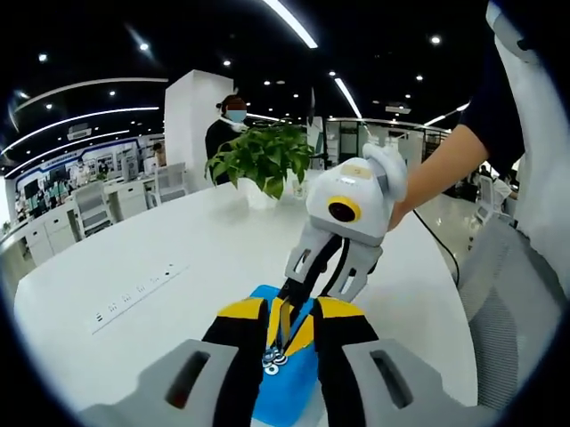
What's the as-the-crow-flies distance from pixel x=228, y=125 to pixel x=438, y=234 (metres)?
3.011 m
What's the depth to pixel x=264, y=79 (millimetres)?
3468 mm
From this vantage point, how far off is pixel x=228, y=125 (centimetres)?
132.2 cm
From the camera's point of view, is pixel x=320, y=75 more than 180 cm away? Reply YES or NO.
YES
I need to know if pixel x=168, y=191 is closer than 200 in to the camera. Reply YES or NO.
YES
